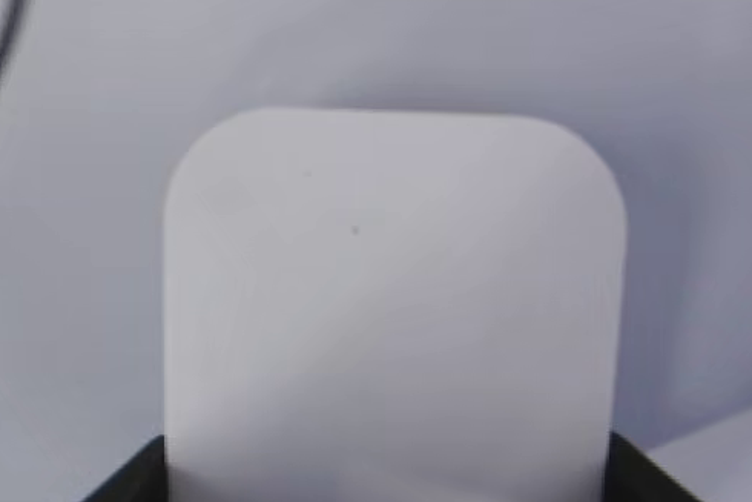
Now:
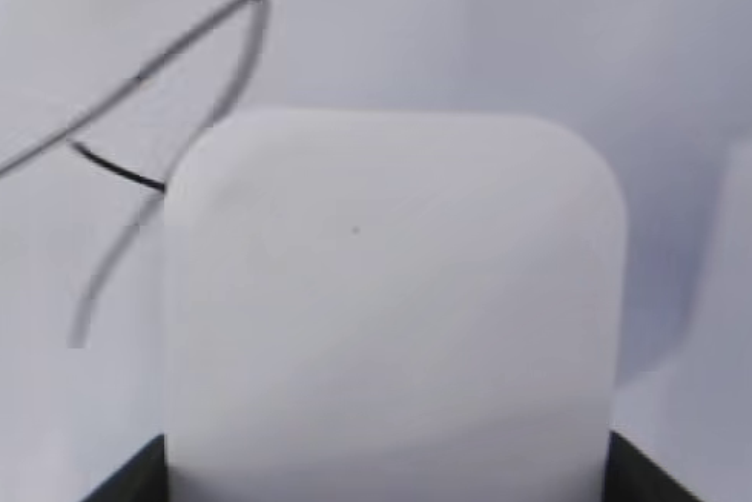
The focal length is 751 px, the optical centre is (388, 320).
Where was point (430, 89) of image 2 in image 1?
[343, 42]
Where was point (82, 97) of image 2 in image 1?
out of view
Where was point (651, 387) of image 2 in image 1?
[732, 497]
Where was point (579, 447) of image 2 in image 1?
moved
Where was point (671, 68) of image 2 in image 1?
out of view
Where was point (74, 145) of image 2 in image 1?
out of view
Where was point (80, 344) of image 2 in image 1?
out of view
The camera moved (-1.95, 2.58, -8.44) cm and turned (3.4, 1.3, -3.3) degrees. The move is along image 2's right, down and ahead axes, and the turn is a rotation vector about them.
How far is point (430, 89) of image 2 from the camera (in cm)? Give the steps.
Same point in image 1: (343, 42)
Lens distortion: small
Without the rotation = (343, 42) rotated by (-3.4, -1.3, 3.3) degrees = (341, 89)
Parallax in x = 341 − 430 = -89 px
Pixels from centre = 341 − 388 = -47 px
Depth = (focal length × move right − pixels from centre × move ahead) / parallax = (751 × (-1.95) − (-47) × (-8.44)) / (-89) = (-1464.45 − 396.68) / (-89) = -1861.13 / (-89) = 20.9 cm
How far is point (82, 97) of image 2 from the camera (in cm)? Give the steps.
Same point in image 1: out of view, so can't triangulate
Depth ≈ 21.3 cm
